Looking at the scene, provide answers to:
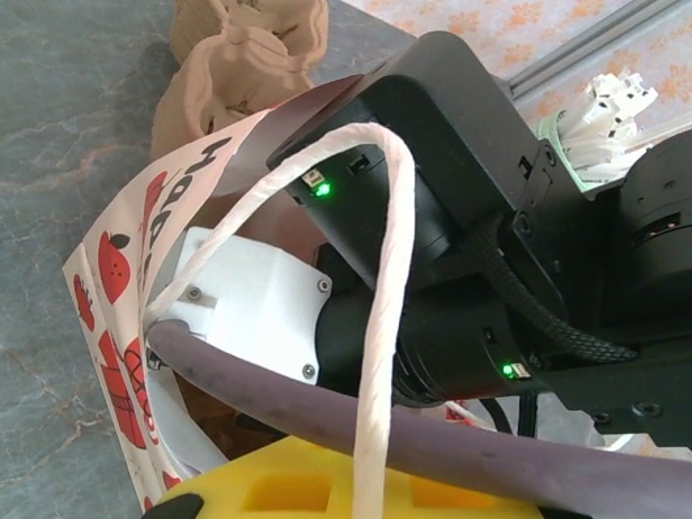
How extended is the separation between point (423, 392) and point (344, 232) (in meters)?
0.068

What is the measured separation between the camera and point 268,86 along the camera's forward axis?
0.376 metres

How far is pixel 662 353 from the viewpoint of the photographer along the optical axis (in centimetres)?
11.5

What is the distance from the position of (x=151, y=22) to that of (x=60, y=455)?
0.348 metres

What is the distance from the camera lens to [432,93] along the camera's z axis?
0.422 feet

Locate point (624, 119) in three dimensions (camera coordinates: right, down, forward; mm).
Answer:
(265, -133, 475)

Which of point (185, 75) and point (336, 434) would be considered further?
point (185, 75)

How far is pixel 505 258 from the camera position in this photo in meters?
0.138

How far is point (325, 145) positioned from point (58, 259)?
11.21 inches

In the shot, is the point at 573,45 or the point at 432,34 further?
the point at 573,45

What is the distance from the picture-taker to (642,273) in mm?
120

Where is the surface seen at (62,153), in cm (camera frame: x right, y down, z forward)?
(-20.0, -7.5, 36.5)

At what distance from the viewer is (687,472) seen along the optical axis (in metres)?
0.060

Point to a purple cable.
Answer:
(472,451)

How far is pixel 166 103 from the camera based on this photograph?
0.342 m

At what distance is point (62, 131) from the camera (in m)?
0.369

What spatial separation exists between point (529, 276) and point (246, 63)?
0.289m

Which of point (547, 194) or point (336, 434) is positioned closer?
point (336, 434)
